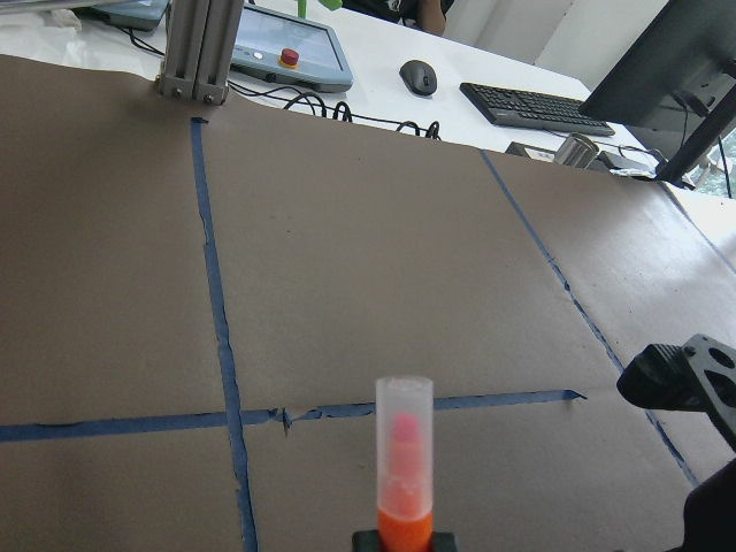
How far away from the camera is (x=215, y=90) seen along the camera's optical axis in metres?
0.565

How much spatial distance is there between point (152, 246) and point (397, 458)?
0.335m

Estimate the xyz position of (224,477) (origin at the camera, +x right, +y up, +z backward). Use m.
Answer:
(-0.086, -0.120, -0.322)

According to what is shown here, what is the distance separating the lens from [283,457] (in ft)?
1.128

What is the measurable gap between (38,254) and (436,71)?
1014mm

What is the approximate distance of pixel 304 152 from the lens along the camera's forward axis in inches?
23.36

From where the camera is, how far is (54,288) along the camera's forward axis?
14.33 inches

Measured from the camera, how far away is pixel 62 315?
352 mm

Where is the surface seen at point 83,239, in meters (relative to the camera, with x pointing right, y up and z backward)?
(-0.213, 0.029, -0.400)

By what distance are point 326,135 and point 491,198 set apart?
225 millimetres

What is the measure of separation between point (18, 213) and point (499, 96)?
3.403 ft

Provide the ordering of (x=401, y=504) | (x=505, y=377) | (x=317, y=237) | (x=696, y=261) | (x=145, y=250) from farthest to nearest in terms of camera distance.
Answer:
(x=696, y=261) → (x=317, y=237) → (x=505, y=377) → (x=145, y=250) → (x=401, y=504)

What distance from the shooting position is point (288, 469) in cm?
33.9

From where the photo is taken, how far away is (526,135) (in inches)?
45.18

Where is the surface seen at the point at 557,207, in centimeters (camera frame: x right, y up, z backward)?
(26.0, 9.9, -73.9)

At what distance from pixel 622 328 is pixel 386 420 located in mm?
527

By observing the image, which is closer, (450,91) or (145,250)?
(145,250)

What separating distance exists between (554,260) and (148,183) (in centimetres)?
45.5

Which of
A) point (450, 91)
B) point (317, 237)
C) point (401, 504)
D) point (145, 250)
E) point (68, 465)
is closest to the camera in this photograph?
point (401, 504)

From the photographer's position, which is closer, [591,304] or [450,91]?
[591,304]

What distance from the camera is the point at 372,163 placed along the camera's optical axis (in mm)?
631

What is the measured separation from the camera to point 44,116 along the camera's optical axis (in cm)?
47.3
